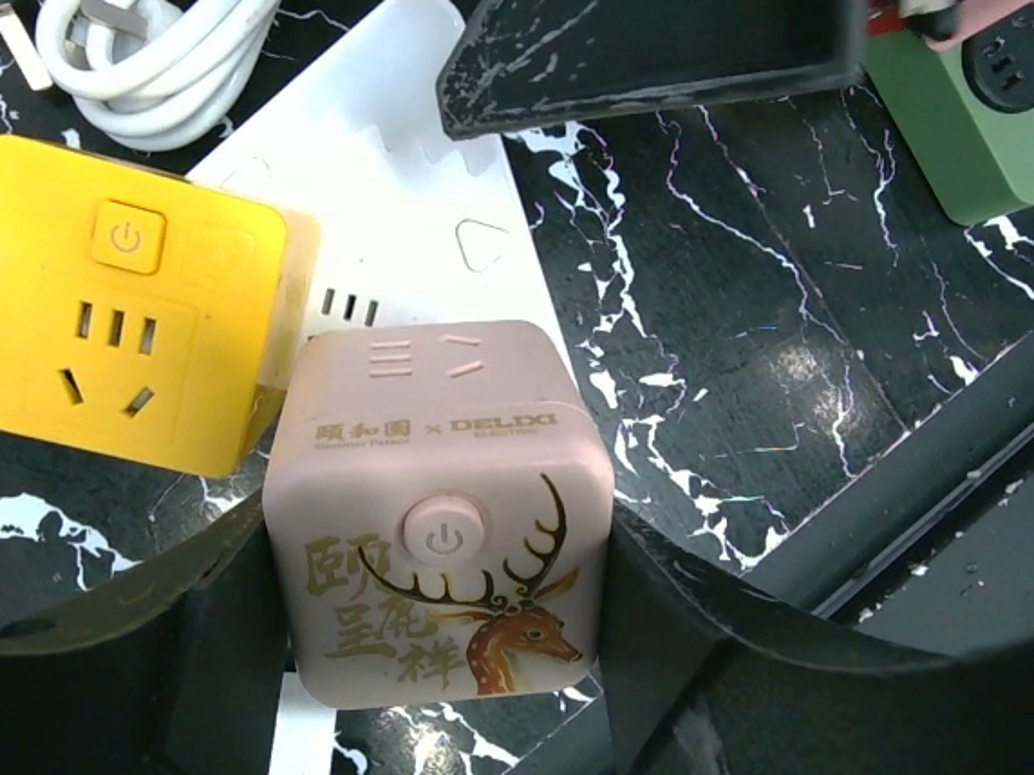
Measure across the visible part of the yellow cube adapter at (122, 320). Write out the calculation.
Real size ≈ 5.8 cm
Opposite edges: (93, 451), (156, 175)
Size in pixels = √((156 - 93)² + (451 - 175)²) = 283 px
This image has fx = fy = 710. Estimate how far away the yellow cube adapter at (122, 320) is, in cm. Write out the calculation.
Depth = focal length × real size / size in pixels = 710 × 5.8 / 283 = 14.6 cm
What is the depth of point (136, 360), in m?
0.143
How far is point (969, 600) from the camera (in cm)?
27.0
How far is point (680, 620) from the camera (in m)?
0.089
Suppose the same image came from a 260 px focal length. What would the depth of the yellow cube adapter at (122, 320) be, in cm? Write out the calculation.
Depth = focal length × real size / size in pixels = 260 × 5.8 / 283 = 5.3 cm
